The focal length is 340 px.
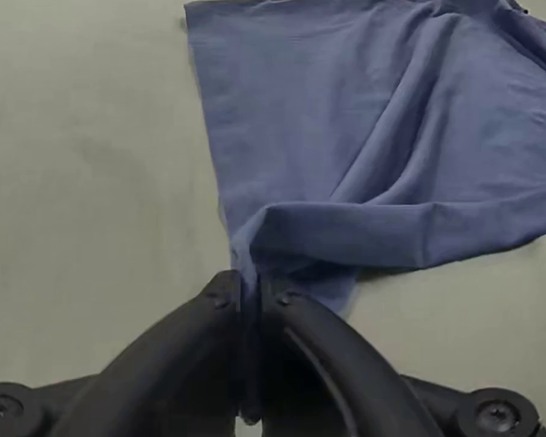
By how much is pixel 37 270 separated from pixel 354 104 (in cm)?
25.1

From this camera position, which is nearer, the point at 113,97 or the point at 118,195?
the point at 118,195

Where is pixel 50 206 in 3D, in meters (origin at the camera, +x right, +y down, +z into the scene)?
(-0.142, 0.000, 0.193)

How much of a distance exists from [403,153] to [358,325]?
4.94 inches

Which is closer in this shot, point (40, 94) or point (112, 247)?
point (112, 247)

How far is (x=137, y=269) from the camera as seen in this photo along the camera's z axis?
17.2 centimetres

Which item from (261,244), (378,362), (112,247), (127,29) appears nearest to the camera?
(378,362)

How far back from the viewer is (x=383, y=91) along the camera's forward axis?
0.269 metres

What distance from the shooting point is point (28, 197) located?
0.196 metres

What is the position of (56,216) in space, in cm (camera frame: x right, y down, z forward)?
(-13.4, 0.6, 18.8)

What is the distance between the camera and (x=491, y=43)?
1.118ft

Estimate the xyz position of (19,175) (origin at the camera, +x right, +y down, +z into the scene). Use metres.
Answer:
(-0.186, -0.021, 0.208)

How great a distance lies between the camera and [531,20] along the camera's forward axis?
0.337 m

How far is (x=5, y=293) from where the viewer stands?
0.153 meters

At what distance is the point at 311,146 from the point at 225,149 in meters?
0.058

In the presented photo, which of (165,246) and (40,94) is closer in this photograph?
(165,246)

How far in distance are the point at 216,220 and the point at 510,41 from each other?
1.477ft

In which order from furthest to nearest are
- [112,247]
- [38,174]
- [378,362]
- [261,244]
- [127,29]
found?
[127,29]
[38,174]
[112,247]
[261,244]
[378,362]

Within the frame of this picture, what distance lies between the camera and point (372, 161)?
0.213 metres

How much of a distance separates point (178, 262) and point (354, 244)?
88 mm

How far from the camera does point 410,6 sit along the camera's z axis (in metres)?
0.392

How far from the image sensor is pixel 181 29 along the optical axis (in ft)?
1.212

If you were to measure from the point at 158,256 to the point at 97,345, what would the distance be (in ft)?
0.186
